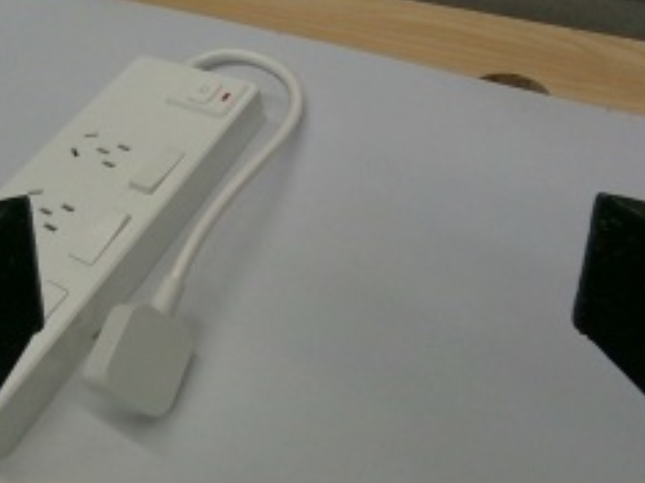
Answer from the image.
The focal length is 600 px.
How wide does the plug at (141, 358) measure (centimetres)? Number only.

3.7

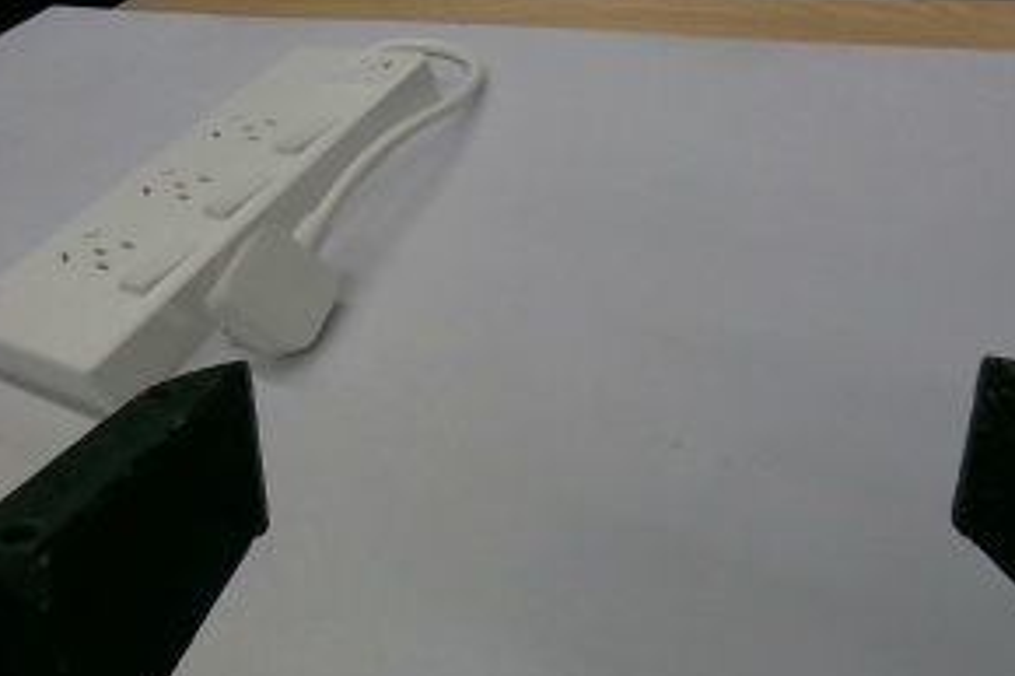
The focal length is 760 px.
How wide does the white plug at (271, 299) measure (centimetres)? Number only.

3.5

